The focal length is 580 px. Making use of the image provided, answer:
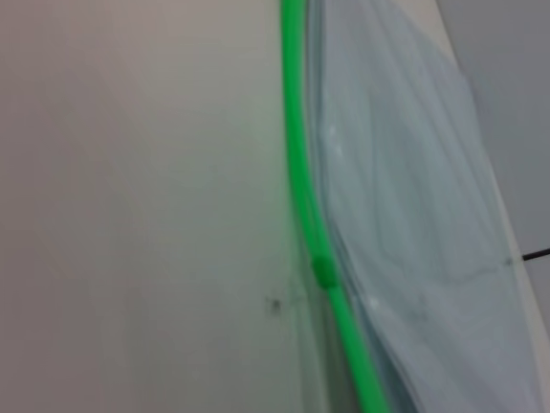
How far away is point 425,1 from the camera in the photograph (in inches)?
18.24

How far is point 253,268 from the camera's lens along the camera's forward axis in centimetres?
20.9

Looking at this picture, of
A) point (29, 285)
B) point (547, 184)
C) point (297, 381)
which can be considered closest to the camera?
point (29, 285)

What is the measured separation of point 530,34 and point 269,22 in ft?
0.874

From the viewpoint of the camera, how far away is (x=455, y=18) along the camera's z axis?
48.3cm

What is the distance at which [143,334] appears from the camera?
16.7 centimetres

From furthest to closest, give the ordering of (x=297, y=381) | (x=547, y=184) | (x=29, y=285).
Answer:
(x=547, y=184) > (x=297, y=381) > (x=29, y=285)

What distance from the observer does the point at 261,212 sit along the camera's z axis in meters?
0.221

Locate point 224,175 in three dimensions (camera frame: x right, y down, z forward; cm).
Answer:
(-1.9, -1.1, 21.3)

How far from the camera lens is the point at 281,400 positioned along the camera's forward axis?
0.652ft

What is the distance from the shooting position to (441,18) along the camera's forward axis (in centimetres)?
48.4

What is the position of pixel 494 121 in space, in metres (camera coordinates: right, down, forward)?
(0.175, -0.068, 0.463)

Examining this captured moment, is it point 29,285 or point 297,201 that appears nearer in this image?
point 29,285

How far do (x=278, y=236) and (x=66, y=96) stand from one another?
9.2 centimetres

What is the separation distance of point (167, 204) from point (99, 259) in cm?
3.2

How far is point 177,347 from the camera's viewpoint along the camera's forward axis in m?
0.174

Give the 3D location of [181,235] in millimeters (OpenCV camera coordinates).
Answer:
(-30, 9, 189)

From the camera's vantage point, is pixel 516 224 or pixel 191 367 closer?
pixel 191 367

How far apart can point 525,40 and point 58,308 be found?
0.412 metres

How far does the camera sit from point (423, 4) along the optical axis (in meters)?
0.457

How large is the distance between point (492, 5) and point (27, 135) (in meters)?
0.409
